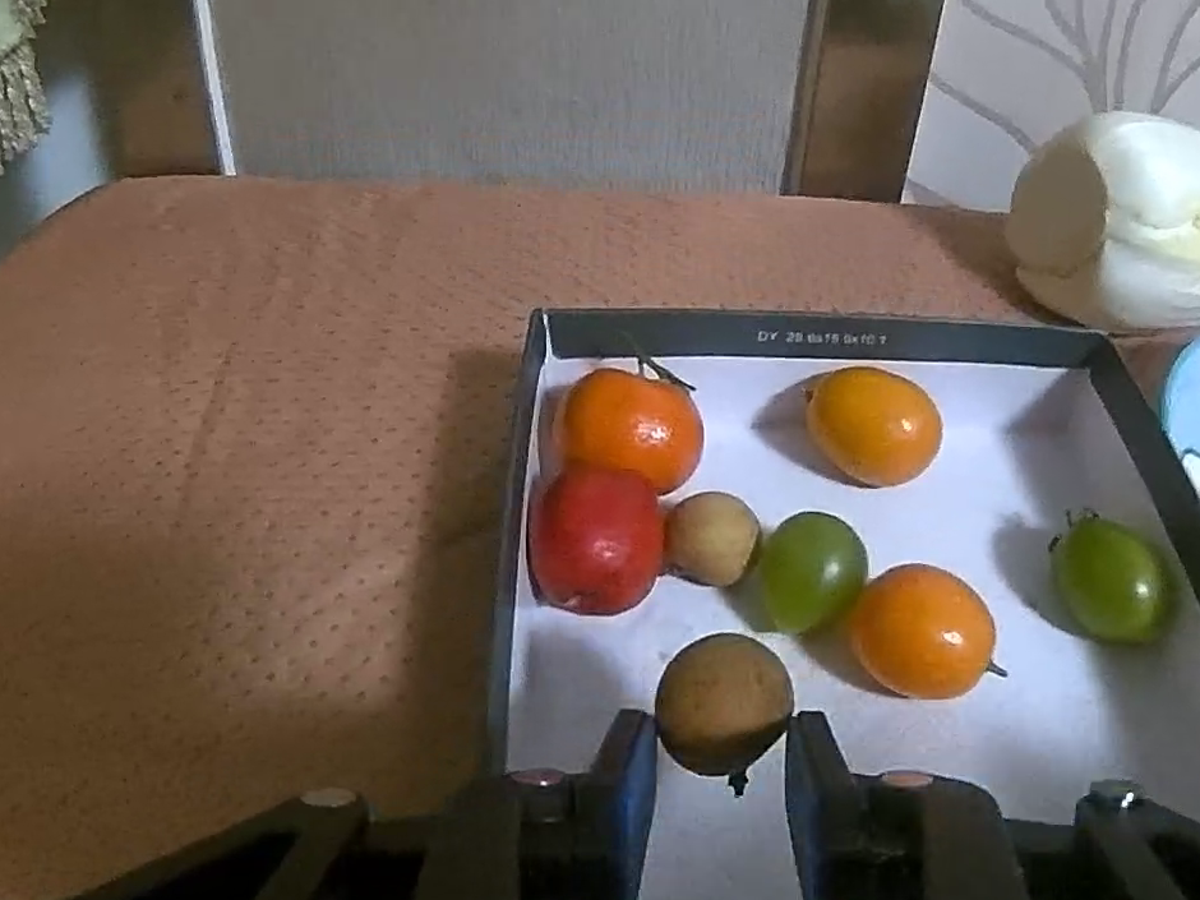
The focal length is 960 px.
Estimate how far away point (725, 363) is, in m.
0.263
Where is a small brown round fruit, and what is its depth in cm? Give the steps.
Pixel: (712, 532)
Edges: (667, 522), (755, 552)
Apparent size = √((755 − 667)² + (552 − 522)²) = 93 px
Physical size ≈ 2.2 cm
Depth = focal length × physical size ÷ apparent size = 960 × 2.2 ÷ 93 = 22.7 cm
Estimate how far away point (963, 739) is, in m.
0.214
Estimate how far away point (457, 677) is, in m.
0.214
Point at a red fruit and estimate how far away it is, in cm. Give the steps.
Pixel: (599, 532)
Edges: (595, 467), (595, 614)
Apparent size = 614 − 467 = 147 px
Physical size ≈ 3.4 cm
Depth = focal length × physical size ÷ apparent size = 960 × 3.4 ÷ 147 = 22.2 cm
